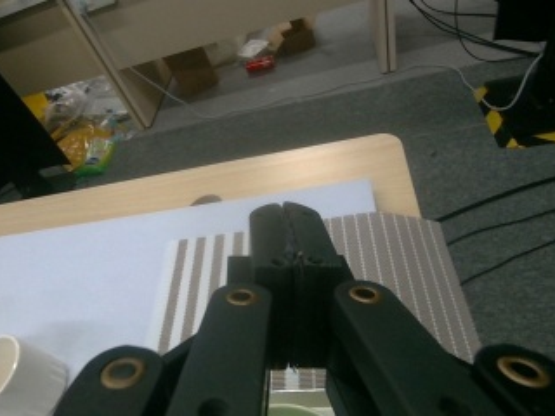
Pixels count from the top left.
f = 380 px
Tell me how far into the scene the spot at <550, 155> sits, measured from the camera. Use centimetres.
118.7 cm
Now find how far the spot at <509, 390> is from the spot at <344, 137>. Use centimetres.
146.6 cm
I'd like to know which is nearer the camera: the spot at <269, 222> or the spot at <509, 390>.
The spot at <509, 390>
For the log: distance between the spot at <269, 222> and the spot at <127, 182> in centimetres?
51.3 cm
